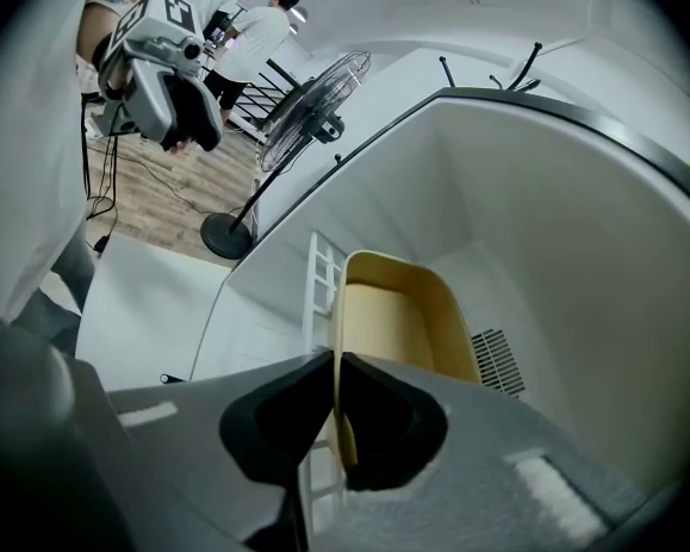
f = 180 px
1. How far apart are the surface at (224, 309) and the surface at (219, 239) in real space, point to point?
approximately 105.7cm
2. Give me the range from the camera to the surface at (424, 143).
approximately 14.5cm
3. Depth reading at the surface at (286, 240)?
approximately 23.0cm
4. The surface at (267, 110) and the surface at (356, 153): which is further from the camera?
the surface at (267, 110)
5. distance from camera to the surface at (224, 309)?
approximately 28.2cm
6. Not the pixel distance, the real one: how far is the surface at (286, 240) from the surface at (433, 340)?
approximately 20.9cm
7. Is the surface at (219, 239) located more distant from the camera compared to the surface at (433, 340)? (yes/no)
yes
